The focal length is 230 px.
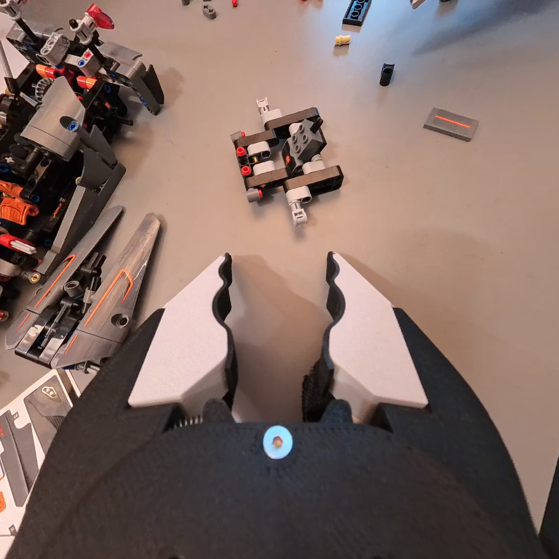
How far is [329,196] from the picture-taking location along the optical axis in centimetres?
16.3

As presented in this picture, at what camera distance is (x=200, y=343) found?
76mm

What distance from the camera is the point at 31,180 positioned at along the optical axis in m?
0.156

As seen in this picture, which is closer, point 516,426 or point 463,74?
point 516,426

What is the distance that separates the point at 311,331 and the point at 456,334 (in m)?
0.083

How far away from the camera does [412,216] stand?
0.154 meters

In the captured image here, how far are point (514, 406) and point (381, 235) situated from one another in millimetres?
116

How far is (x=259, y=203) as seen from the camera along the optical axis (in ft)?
0.547

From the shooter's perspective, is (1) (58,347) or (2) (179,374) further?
(1) (58,347)

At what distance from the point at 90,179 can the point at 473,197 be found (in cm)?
26.1

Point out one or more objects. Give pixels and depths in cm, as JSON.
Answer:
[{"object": "sticker sheet", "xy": [24, 438], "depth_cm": 14.2}, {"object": "tan pin", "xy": [343, 39], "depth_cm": 18.8}]

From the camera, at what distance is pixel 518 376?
0.127 metres

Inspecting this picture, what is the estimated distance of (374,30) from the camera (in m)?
0.194

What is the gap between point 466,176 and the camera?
157 millimetres

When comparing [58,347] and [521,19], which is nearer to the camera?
[58,347]

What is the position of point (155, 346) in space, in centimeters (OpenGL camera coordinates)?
(-4.0, -2.1, -7.5)

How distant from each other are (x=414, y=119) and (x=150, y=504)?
9.28 inches

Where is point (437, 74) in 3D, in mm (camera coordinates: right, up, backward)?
(120, 155, -178)
